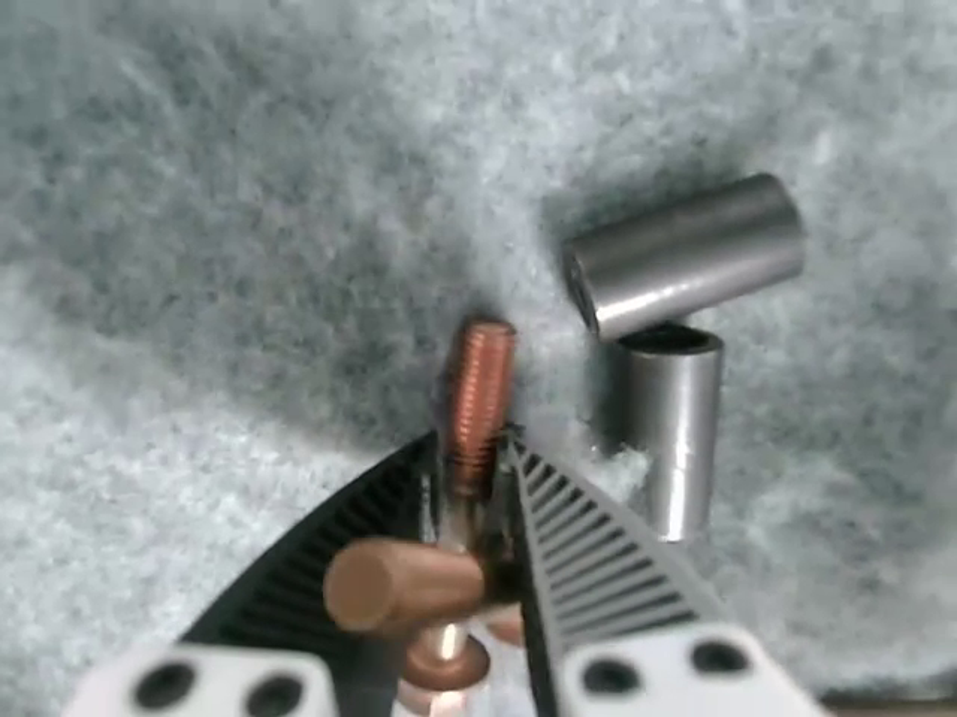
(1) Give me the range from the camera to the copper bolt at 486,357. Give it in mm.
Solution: ~112 mm
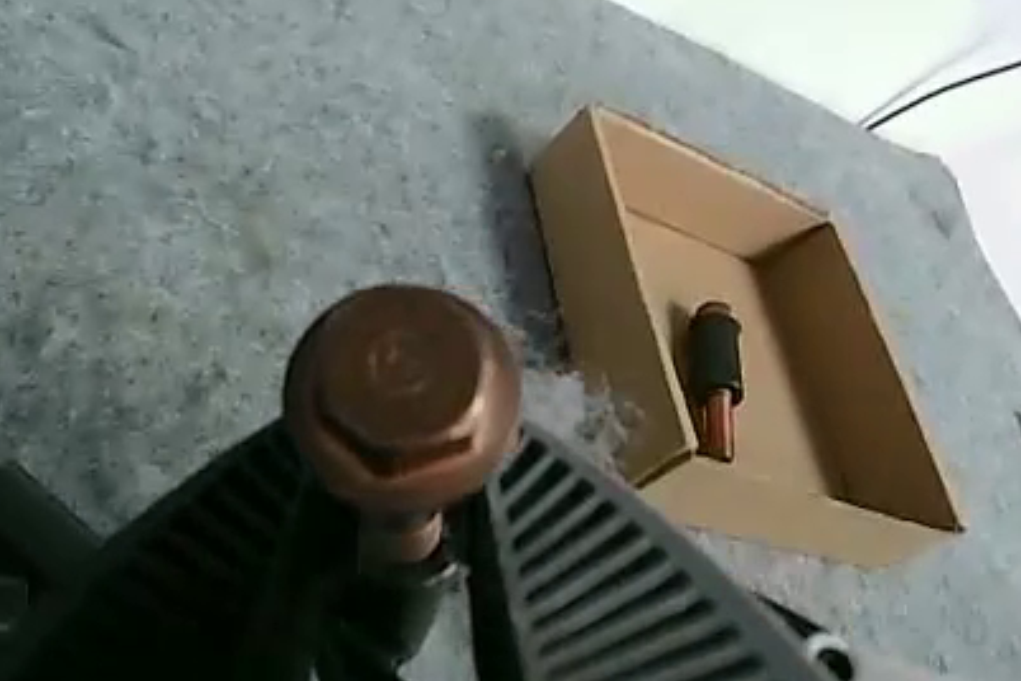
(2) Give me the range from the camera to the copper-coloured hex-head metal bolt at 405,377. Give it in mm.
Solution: ~102 mm
